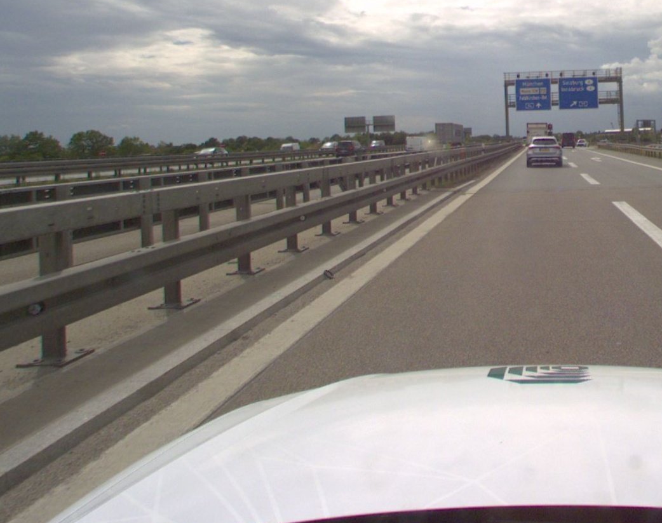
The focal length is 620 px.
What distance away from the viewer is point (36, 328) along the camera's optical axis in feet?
14.1

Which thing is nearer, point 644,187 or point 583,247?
point 583,247

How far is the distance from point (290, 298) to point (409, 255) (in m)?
2.31

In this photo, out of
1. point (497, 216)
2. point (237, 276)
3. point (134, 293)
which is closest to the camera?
point (134, 293)

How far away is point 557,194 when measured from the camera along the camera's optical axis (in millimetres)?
15269

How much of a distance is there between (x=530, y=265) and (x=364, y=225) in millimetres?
4098

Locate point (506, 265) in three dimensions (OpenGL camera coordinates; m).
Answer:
(2.03, -0.11, -7.21)

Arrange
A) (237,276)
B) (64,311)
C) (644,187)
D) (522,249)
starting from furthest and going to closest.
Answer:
(644,187) → (522,249) → (237,276) → (64,311)

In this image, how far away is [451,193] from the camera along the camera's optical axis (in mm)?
16097

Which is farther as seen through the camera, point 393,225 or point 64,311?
point 393,225

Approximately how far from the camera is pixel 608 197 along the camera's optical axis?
44.7ft

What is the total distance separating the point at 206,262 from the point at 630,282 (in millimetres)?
3959

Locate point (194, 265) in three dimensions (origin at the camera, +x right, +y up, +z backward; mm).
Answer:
(-1038, -3, -5806)

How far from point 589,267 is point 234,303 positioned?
3.65m

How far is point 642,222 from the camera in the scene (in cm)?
975

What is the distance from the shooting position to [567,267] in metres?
6.76

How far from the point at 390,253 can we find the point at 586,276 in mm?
2927

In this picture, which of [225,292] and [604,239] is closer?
[225,292]

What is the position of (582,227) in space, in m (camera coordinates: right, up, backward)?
(4.03, 0.42, -9.60)

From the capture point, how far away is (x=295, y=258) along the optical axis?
322 inches

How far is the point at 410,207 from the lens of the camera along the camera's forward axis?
1316cm

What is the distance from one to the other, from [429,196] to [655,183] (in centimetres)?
776

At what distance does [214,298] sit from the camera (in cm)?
644
